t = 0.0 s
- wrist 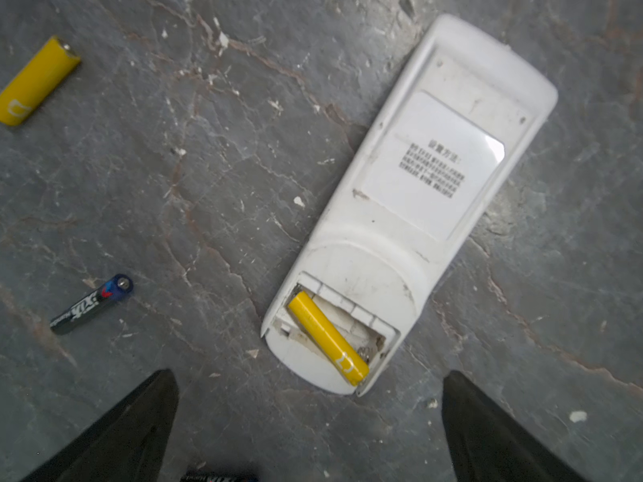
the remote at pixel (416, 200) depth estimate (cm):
11
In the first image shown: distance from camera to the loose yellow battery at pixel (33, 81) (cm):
11
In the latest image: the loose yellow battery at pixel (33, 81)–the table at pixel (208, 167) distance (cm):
8
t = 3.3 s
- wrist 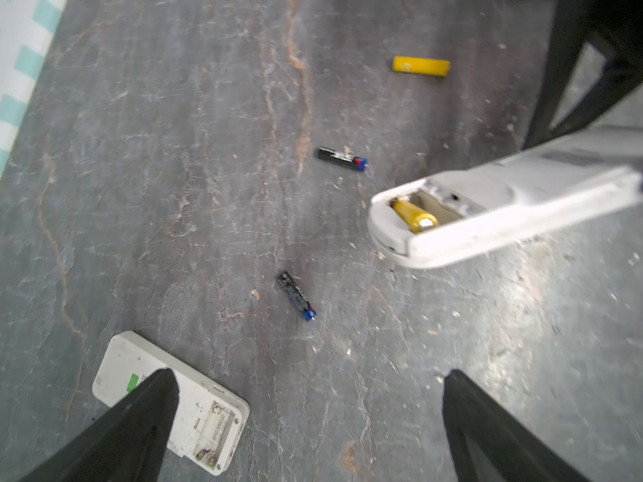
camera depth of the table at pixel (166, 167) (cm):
26
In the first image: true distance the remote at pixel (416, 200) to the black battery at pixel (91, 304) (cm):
15
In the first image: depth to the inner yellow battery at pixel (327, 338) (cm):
12
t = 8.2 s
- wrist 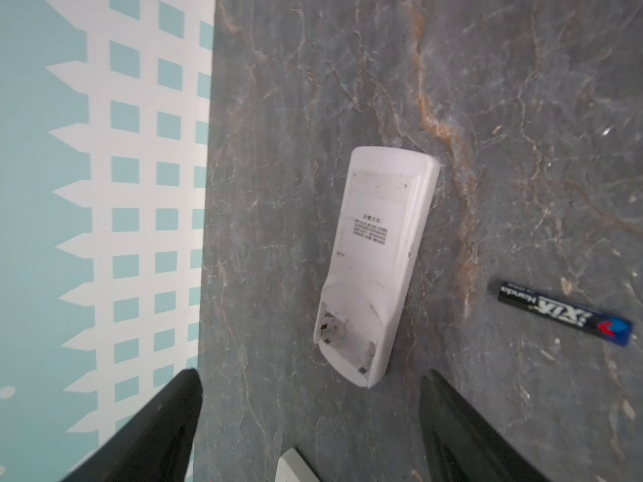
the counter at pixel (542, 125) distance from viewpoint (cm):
13
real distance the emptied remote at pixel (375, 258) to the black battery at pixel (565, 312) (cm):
9
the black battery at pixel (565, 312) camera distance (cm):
12
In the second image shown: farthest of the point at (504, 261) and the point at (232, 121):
point at (232, 121)
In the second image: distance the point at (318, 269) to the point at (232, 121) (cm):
16
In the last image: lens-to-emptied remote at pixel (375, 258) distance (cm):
18
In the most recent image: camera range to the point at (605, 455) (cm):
12
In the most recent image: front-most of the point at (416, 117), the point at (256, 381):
point at (416, 117)
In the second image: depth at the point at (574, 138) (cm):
15
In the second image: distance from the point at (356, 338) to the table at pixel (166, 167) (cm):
23
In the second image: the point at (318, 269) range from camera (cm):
23
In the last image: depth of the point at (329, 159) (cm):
21
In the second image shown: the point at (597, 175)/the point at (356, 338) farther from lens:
point at (356, 338)
